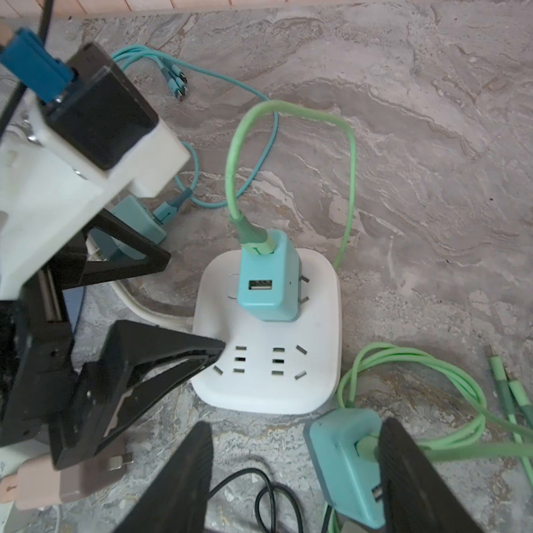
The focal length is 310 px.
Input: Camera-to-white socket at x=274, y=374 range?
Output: 7.5 inches.
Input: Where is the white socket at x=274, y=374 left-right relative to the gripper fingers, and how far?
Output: 0.3 inches left.
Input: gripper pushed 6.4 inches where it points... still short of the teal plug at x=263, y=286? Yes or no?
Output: No.
